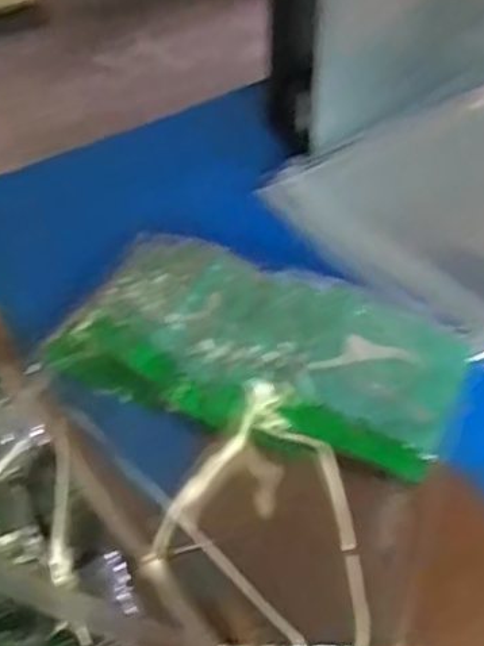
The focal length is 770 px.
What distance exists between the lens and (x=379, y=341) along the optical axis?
0.545 m

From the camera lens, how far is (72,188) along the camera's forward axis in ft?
2.659

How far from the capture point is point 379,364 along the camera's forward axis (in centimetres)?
53.7

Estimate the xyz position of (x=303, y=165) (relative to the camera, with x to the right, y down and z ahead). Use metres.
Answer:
(0.057, -0.145, 0.717)

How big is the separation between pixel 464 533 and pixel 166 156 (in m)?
0.524

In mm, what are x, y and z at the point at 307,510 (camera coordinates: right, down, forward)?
(51, 145, 588)

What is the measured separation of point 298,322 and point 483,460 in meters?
0.156

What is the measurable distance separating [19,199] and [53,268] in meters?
0.114

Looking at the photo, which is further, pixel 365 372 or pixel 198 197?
pixel 198 197

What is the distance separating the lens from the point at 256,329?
0.545 metres

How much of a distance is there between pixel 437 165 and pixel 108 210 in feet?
1.171

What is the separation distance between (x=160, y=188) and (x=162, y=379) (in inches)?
14.51

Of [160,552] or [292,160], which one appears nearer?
[160,552]

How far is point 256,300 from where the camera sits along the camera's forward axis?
0.559 meters

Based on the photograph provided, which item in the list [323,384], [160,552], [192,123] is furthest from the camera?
[192,123]

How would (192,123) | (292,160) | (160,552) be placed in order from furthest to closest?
(192,123) → (292,160) → (160,552)

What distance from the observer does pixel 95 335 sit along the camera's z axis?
1.810 ft

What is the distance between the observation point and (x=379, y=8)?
0.683 m

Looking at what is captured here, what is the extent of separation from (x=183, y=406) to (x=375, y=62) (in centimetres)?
39.4

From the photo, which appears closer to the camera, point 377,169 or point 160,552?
point 160,552

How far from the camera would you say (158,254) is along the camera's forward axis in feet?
2.014

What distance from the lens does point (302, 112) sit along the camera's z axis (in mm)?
697

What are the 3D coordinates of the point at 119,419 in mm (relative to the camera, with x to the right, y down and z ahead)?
(-84, 67, 530)
